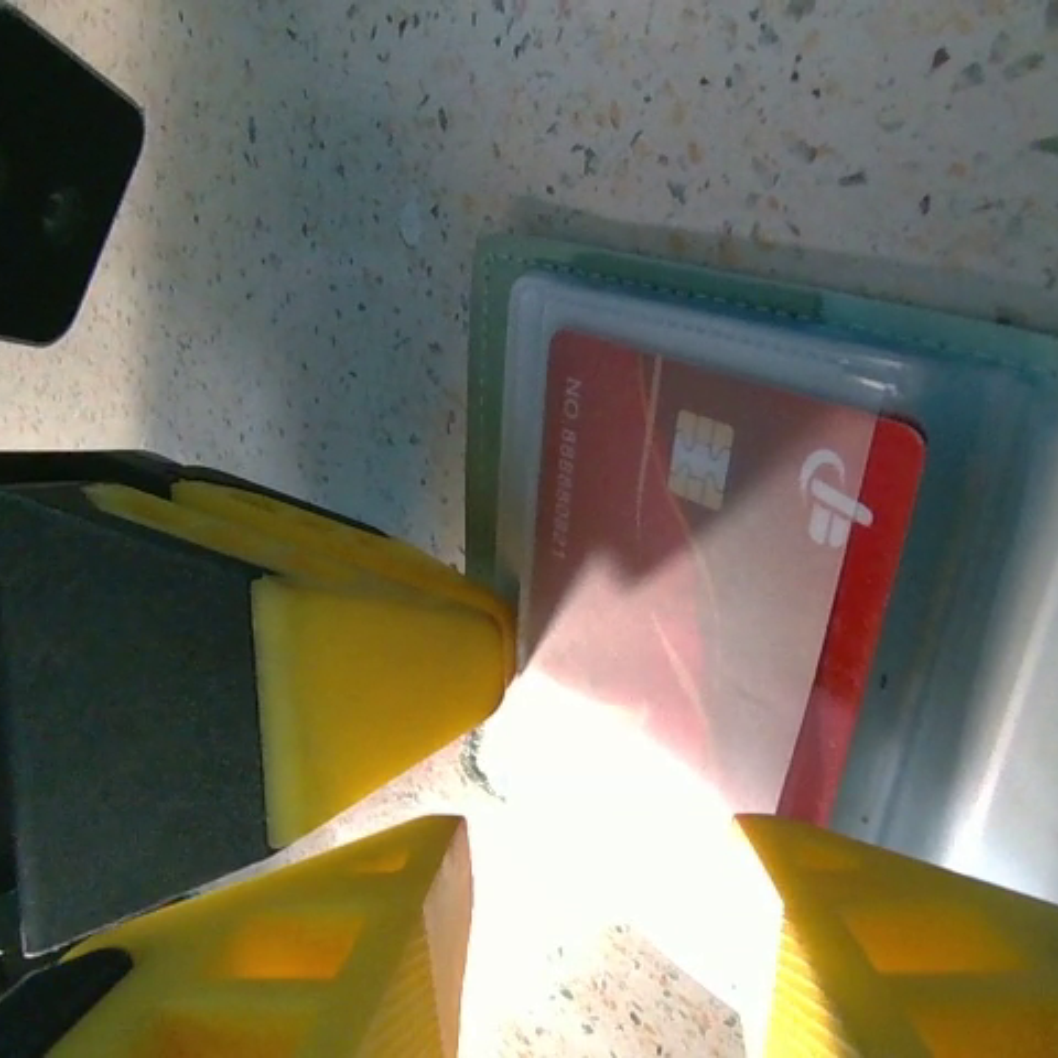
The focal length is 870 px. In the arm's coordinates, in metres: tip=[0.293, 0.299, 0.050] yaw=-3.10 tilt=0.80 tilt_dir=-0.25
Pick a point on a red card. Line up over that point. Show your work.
Red card: pixel (715, 574)
Spot straight below the gripper: (752, 762)
Error right in the picture ≈ -0.006 m
Error up in the picture ≈ 0.025 m
Picture right, in the arm's axes = (cos(yaw), sin(yaw)) = (cos(-3.10), sin(-3.10)) = (-0.999, -0.042)
Picture up, in the arm's axes = (-sin(yaw), cos(yaw)) = (0.042, -0.999)
Move = error right · picture right + error up · picture up = -0.006 · (-0.999, -0.042) + 0.025 · (0.042, -0.999) = (0.007, -0.025) m
Target = tip + move = (0.293, 0.299) + (0.007, -0.025) = (0.300, 0.274) m
Length of the move = √(0.007² + (-0.025)²) = 0.026 m
Lined up before the move (within 0.02 m)? 0.026 ≥ 0.02, so no
